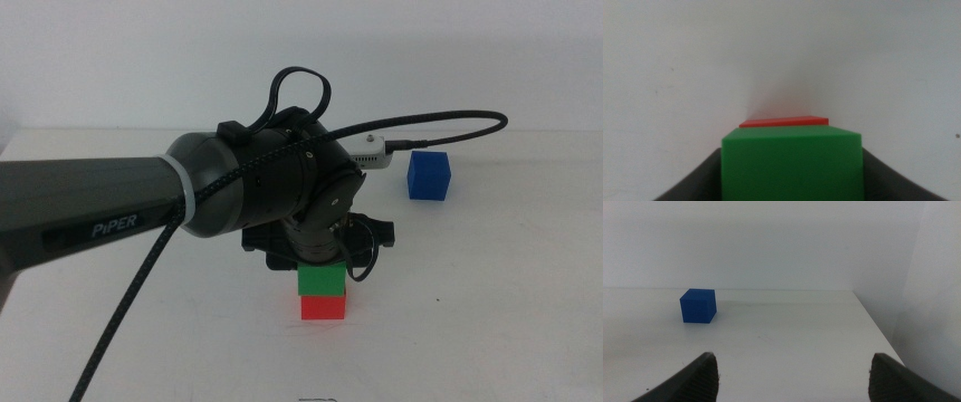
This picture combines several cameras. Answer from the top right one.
Say how far the tool tip is from the green cube @ (792,167).
A) 0.053 m B) 0.025 m C) 0.012 m D) 0.109 m
B
Robot, how far forward along the approach axis is the red cube @ (785,121) from your fingertips?
A) 0.061 m B) 0.041 m C) 0.028 m D) 0.089 m
A
